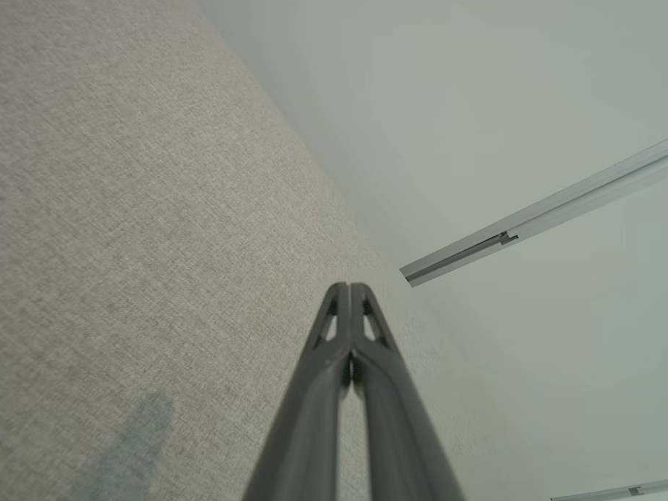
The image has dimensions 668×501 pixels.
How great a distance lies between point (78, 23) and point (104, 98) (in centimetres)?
5.6

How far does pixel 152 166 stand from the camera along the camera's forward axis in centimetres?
19.6

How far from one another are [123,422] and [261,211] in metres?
0.149

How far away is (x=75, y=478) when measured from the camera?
11.9 cm

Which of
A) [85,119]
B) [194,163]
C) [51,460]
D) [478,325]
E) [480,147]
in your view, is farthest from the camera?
[478,325]

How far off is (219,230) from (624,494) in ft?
4.474

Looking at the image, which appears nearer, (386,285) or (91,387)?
(91,387)

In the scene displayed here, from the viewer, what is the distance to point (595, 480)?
0.956 m

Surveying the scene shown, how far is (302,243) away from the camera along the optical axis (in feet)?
0.899

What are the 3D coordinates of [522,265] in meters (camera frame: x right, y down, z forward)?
(0.371, 0.029, 0.683)

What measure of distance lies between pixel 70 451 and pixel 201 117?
0.673ft

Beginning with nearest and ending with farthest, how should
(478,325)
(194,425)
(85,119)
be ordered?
1. (194,425)
2. (85,119)
3. (478,325)

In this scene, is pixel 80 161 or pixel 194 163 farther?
pixel 194 163

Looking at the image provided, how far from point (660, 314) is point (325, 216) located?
75.6 cm

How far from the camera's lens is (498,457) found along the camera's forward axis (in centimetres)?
40.5

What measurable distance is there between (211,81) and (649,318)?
0.873 metres

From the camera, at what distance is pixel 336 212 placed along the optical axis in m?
0.353

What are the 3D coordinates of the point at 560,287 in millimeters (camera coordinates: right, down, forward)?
(451, 75, 686)

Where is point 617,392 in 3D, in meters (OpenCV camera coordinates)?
(0.656, 0.331, 0.782)

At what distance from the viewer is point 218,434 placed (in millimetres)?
159

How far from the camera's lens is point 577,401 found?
0.820 meters

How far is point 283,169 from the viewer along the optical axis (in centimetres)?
30.8
